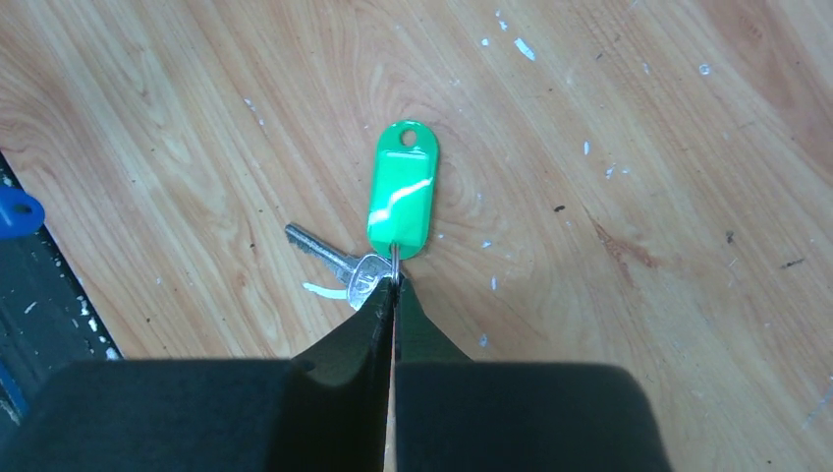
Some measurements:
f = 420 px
the green tag at (406, 161) length:
4 centimeters
the green tag at (406, 161) measured width:
2 centimeters
depth at the green tag at (406, 161):
15 centimeters
